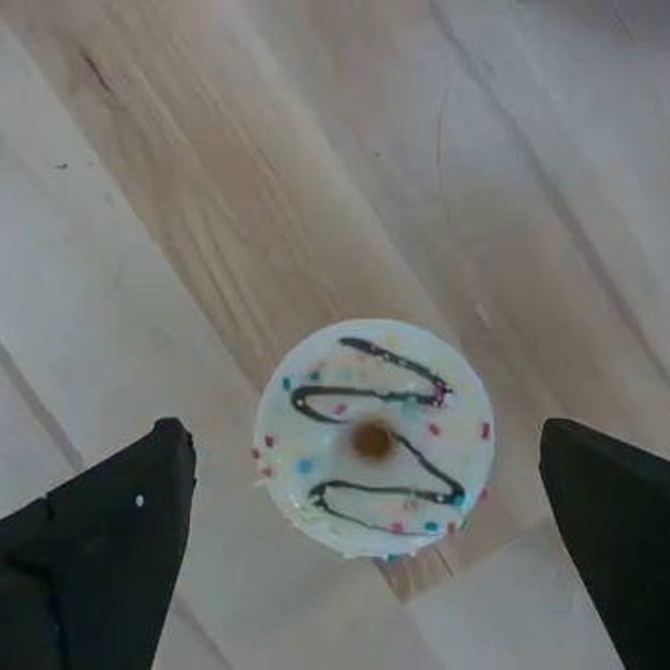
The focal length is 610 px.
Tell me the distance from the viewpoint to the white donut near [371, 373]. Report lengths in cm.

11 cm

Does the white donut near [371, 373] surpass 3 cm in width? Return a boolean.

true

